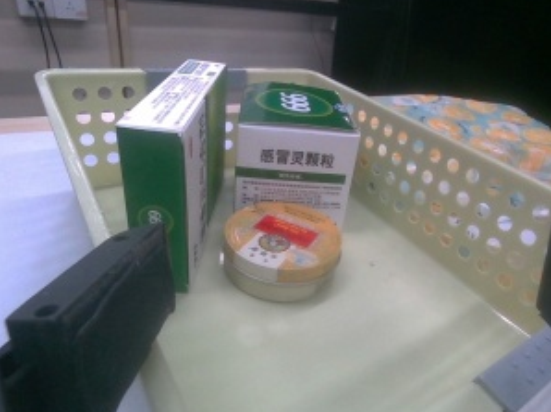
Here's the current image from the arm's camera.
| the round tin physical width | 65mm. |
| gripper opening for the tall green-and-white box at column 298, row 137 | 73mm. |
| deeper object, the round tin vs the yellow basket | The round tin. |
